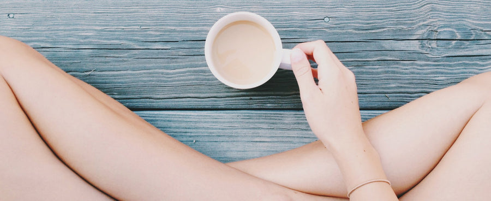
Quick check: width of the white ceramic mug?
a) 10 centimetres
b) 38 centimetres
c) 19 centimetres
a)
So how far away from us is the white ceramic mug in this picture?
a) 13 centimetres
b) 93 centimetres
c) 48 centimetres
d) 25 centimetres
c)
